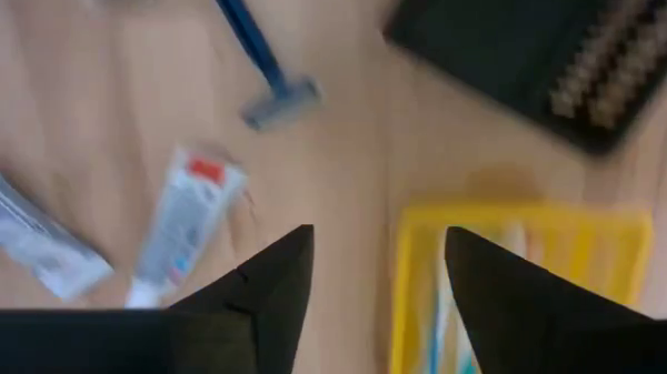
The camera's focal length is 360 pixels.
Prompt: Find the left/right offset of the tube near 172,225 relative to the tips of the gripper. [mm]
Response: 104 millimeters left.

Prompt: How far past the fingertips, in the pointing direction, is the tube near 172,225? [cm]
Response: 6.9 centimeters.

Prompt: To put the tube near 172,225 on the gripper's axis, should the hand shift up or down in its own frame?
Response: Down.

